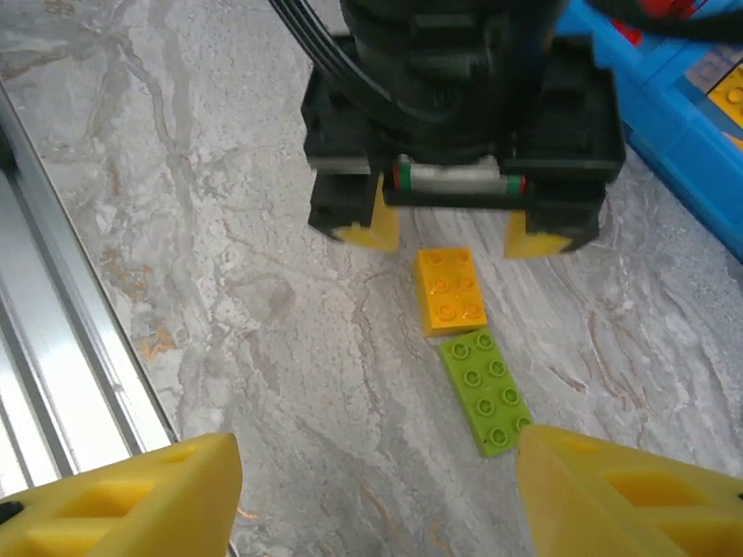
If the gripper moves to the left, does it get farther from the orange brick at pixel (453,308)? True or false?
true
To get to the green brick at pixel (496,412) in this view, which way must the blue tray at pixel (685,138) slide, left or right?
left
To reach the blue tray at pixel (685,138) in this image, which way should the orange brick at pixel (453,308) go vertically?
up
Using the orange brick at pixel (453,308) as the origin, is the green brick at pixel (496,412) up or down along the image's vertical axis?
down
